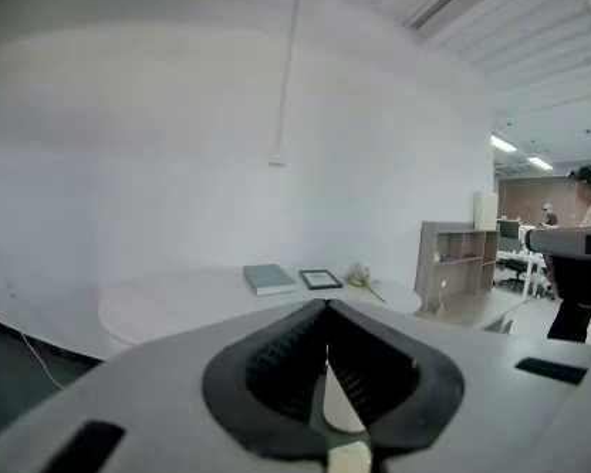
The camera is separated from the spot at pixel [414, 191] by 4.3 feet.
The spot at pixel [388, 156] sits 4.0 feet from the camera.
The camera sees the spot at pixel [480, 233] at a depth of 4.7 feet.
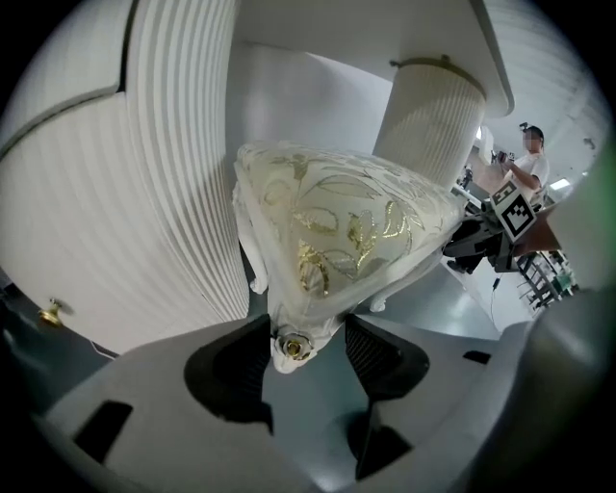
The camera is separated from the spot at pixel [208, 335] by 0.2 feet.
The spot at pixel [220, 327] sits 0.2 feet from the camera.
The camera sees the spot at pixel [351, 142] at a depth of 1.6 feet.
